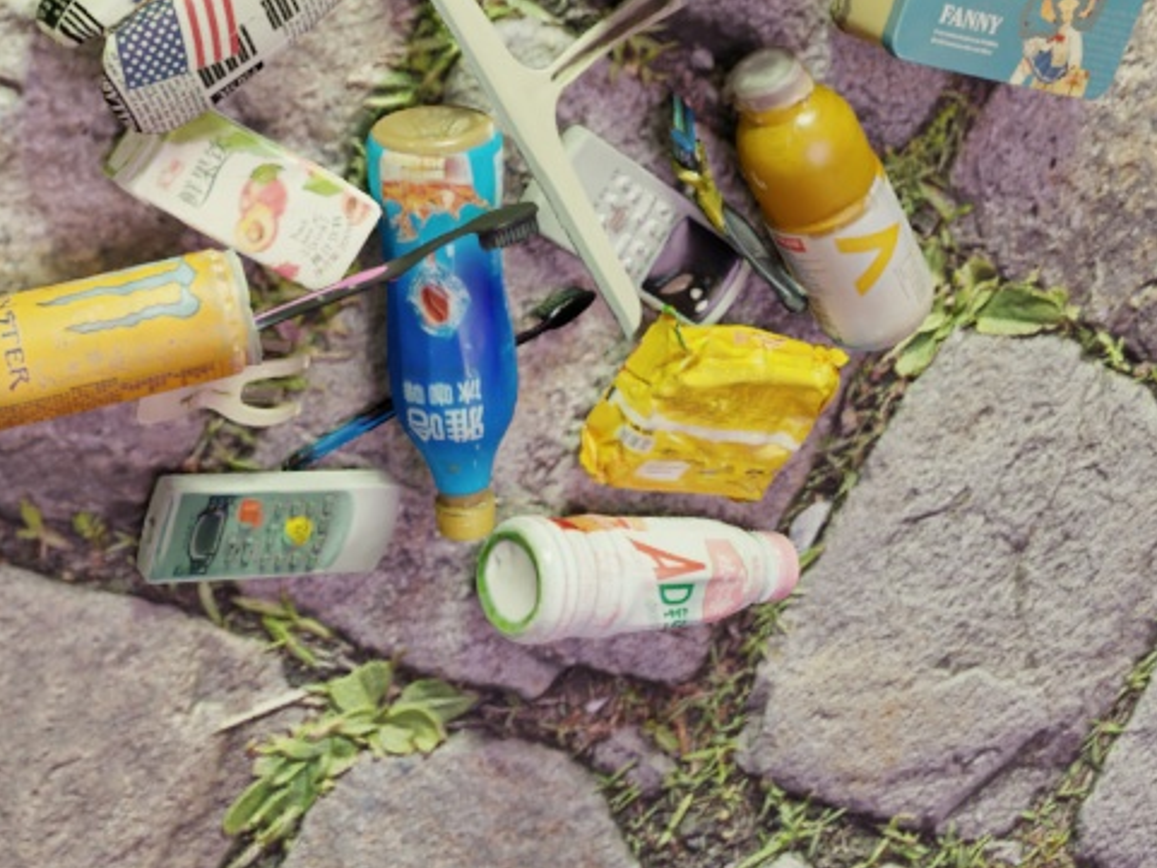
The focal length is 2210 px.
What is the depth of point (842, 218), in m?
1.136
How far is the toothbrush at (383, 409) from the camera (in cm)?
113.1
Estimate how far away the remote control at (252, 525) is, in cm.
110.6
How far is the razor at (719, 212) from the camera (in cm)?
115.3
